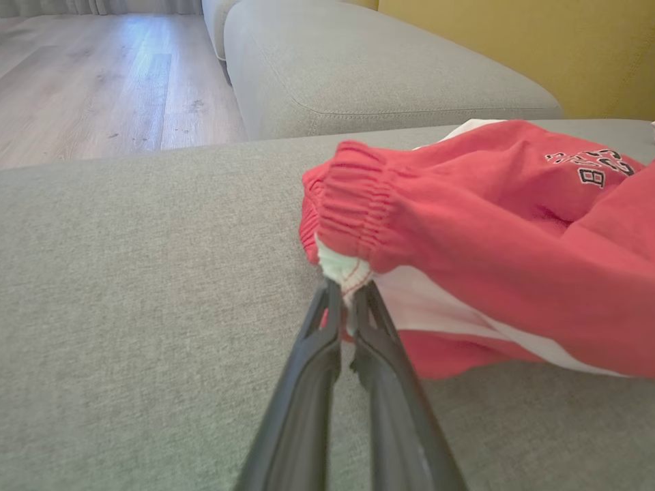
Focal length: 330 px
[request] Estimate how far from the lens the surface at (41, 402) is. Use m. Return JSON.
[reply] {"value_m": 0.124}
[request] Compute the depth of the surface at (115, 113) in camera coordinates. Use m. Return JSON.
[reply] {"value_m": 1.264}
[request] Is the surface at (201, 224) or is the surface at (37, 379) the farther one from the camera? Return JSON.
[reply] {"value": "surface at (201, 224)"}
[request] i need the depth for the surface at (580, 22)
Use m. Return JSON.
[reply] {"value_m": 0.624}
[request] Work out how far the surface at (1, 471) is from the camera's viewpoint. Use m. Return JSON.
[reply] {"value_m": 0.107}
